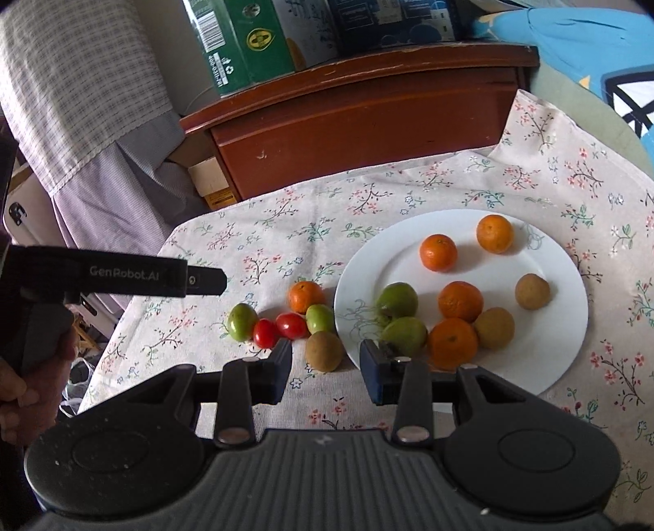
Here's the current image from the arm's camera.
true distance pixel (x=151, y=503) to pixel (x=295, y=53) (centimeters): 40.8
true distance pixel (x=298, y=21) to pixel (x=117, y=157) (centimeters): 42.2
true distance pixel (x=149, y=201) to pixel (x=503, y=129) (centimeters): 63.8
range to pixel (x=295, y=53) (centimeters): 30.0
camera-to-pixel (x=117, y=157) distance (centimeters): 46.9
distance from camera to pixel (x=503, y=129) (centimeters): 33.1
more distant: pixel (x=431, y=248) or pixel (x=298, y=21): pixel (x=298, y=21)
